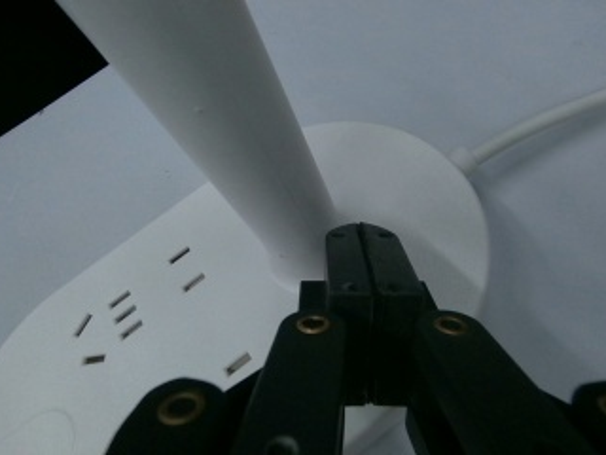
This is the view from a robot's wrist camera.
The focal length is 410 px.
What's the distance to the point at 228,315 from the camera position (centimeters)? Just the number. 12.5
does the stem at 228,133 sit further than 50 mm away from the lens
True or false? True
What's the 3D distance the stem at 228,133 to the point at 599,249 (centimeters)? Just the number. 12.8
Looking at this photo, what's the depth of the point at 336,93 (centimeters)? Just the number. 20.5
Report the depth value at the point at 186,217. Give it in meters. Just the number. 0.150
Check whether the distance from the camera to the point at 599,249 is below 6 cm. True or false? False
